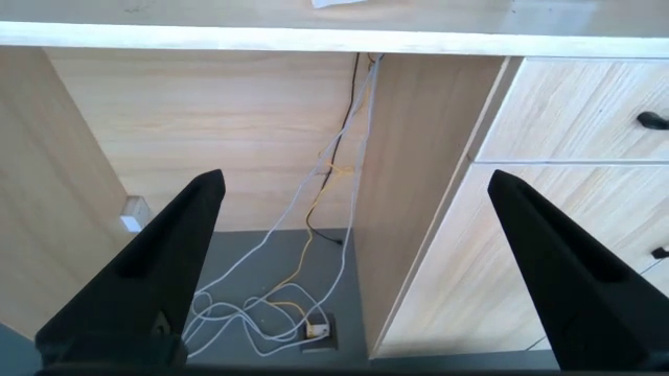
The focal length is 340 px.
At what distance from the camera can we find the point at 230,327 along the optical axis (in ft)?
3.632

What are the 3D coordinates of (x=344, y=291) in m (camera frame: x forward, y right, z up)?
(1.182, 0.040, -0.323)

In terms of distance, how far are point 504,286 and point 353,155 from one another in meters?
0.566

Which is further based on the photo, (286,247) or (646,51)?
(286,247)

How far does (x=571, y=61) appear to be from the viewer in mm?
286

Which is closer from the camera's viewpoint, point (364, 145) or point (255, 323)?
point (364, 145)

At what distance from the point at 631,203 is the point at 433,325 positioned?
457mm

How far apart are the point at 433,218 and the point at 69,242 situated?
885 millimetres

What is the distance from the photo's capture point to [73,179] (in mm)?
879

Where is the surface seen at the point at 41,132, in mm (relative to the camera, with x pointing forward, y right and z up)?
(774, -649, 146)

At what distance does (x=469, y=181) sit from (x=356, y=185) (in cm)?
75.0

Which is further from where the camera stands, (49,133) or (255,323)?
(255,323)

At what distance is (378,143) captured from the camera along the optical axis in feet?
2.786

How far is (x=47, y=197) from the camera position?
0.796 m

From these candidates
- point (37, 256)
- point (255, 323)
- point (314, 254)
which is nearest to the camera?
point (37, 256)

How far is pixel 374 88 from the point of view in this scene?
83.9 cm

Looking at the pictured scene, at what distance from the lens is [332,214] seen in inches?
50.00

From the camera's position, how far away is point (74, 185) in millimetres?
878

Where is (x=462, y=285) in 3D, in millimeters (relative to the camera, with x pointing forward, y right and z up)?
(618, 231, -158)

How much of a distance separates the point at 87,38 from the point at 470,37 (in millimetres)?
281

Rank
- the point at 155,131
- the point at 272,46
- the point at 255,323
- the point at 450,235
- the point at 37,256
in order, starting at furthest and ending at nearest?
the point at 255,323, the point at 155,131, the point at 37,256, the point at 450,235, the point at 272,46

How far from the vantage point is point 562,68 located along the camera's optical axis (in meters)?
0.291

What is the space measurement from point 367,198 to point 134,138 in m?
0.684
